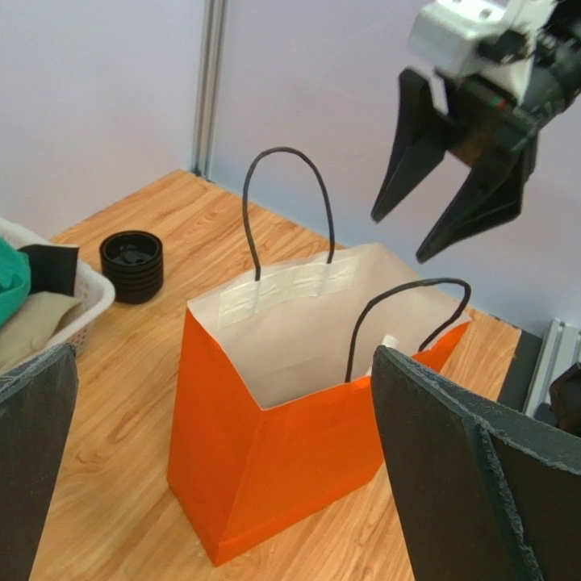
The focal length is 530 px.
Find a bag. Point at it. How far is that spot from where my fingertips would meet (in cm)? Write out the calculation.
Where the fingertips would meet: pixel (223, 362), depth: about 14.9 cm
Bag: pixel (273, 449), depth: about 38.4 cm
Forward = object depth - fingertip depth = 38.4 - 14.9 = 23.5 cm
Right of the fingertips: about 3.6 cm
Down from the fingertips: about 9.4 cm
Straight-line distance = sqrt(forward^2 + right^2 + down^2) = sqrt(23.5^2 + 3.6^2 + 9.4^2) = 25.6 cm
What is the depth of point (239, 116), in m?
1.022
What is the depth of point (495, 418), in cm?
9.3
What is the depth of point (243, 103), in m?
1.002
